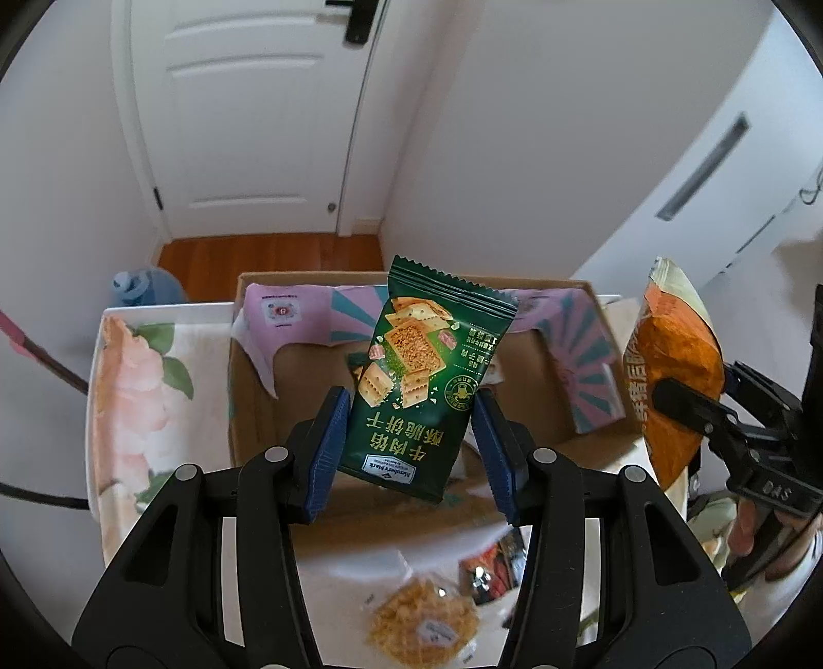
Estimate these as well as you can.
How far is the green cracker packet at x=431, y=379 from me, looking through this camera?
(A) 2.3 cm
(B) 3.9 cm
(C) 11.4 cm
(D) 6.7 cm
(C) 11.4 cm
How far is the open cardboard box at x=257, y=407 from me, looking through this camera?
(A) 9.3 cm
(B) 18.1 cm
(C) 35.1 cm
(B) 18.1 cm
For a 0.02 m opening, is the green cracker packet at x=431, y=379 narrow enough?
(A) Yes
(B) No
(B) No
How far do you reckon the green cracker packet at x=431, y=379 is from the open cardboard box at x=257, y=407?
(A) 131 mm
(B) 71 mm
(A) 131 mm
